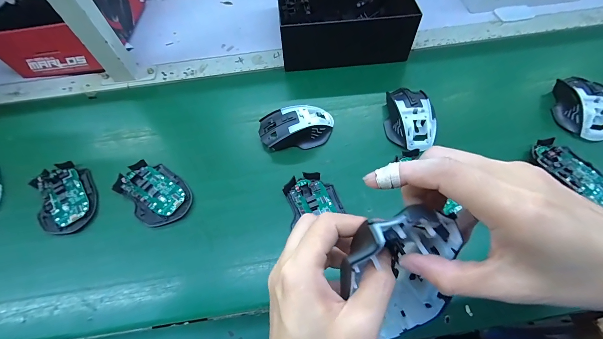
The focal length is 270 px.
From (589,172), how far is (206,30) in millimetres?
698

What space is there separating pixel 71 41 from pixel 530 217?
65.4 cm

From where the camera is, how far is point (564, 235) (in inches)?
4.71

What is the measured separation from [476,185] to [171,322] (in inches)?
13.43

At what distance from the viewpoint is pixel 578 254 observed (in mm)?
122

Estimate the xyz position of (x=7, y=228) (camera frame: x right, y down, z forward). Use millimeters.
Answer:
(-394, 79, 367)

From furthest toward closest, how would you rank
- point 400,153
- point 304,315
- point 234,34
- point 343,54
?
point 234,34 → point 343,54 → point 400,153 → point 304,315

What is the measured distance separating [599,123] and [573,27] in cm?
27.6

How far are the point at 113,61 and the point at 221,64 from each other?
0.583 feet

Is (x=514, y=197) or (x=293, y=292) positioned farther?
(x=293, y=292)

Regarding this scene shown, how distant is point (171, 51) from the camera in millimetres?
550

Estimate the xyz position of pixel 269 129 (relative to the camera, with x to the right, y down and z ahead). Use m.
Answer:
(-0.049, -0.061, 0.416)

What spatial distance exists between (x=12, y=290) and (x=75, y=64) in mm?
384

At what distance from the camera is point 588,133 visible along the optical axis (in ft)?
1.30

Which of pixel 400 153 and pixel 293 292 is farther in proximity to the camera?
pixel 400 153

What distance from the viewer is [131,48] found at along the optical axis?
1.811 feet

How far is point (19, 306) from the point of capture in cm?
32.3

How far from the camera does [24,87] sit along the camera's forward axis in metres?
0.51

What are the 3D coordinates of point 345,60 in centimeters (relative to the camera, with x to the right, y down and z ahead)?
(8.3, -20.3, 51.0)

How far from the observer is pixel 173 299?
0.32m

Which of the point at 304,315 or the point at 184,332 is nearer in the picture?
the point at 304,315

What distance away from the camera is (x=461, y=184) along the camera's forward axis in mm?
133

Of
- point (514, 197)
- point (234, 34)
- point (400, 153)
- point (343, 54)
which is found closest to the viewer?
point (514, 197)
